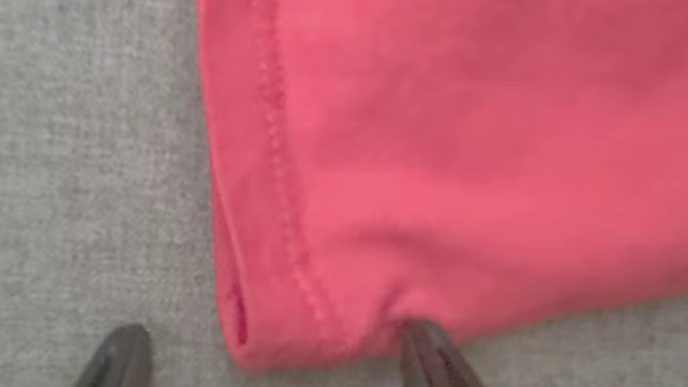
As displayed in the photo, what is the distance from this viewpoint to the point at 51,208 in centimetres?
9.7

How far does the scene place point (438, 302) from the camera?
109 mm

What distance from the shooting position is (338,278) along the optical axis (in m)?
0.104

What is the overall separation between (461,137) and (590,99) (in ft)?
0.090

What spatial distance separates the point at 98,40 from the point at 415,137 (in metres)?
0.054

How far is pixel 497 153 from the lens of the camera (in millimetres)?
119

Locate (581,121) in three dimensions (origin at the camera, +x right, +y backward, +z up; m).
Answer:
(0.042, -0.125, 0.012)

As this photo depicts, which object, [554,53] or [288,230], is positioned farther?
[554,53]

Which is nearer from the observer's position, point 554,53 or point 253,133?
point 253,133

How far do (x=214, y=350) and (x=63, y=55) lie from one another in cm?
5.3

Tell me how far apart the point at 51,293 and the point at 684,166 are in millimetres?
111

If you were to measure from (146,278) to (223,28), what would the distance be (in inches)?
1.62

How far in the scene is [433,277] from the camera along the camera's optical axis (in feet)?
0.358

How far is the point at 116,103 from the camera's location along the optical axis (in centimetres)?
10.4

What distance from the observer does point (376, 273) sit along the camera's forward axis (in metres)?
0.106

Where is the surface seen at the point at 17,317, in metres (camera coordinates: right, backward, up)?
(-0.049, -0.092, -0.018)

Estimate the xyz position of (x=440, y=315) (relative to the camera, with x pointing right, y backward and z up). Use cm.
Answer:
(1.6, -10.9, -2.0)

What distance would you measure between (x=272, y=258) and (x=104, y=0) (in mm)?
51

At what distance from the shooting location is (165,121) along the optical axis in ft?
0.344

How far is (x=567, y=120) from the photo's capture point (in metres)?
0.125
